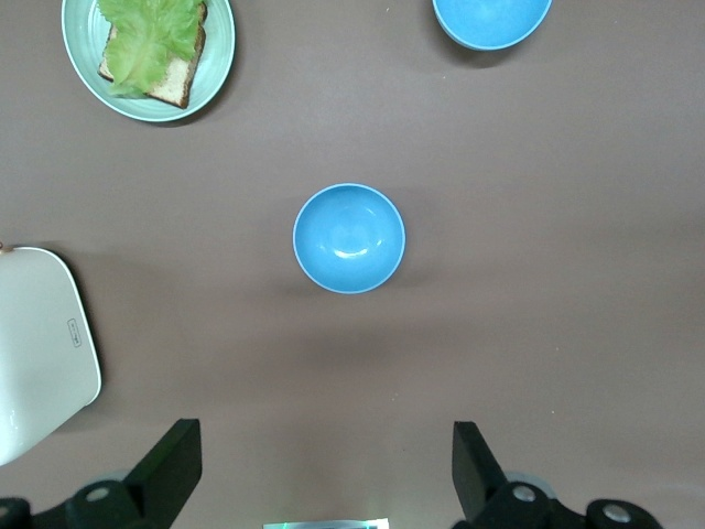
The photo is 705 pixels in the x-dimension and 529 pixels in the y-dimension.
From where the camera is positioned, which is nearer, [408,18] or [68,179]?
[408,18]

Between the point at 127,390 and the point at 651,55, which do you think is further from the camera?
the point at 127,390

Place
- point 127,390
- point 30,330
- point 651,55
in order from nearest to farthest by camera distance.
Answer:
point 30,330, point 651,55, point 127,390

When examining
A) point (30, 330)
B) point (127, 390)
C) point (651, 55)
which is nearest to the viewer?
point (30, 330)

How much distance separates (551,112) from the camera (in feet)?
1.74

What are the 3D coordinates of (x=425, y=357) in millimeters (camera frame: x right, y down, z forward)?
(98, 124, 599)

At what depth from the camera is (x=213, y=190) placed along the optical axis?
1.813 ft

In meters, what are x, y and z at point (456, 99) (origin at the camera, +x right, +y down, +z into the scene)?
(0.125, -0.210, 0.528)

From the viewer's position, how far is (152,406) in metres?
0.62

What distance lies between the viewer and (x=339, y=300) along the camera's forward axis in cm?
58.3

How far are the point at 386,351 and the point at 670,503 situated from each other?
501 millimetres

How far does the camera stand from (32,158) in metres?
0.55

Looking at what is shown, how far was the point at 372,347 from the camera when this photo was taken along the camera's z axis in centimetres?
59.6

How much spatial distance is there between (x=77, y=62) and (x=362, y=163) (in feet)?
1.17

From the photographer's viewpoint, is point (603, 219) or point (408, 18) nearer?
point (408, 18)

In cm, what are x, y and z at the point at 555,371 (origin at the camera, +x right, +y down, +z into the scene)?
(28.3, 14.6, 60.2)

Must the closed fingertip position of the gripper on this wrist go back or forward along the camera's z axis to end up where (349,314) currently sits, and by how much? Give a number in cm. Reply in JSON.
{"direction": "forward", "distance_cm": 42.2}

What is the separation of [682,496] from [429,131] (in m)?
0.66

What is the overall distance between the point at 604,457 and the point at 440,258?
1.303 ft

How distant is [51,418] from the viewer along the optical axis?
19.65 inches

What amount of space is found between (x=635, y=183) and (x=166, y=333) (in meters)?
0.66

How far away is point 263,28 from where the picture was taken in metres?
0.51

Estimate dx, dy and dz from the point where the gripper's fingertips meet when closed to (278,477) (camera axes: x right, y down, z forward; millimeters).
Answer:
(-107, 252, 477)

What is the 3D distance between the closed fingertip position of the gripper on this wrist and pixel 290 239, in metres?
0.42

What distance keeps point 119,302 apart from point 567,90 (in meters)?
0.65

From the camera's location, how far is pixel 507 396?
0.61 meters

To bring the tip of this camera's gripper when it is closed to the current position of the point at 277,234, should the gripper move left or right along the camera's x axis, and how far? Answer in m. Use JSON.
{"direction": "left", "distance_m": 0.094}
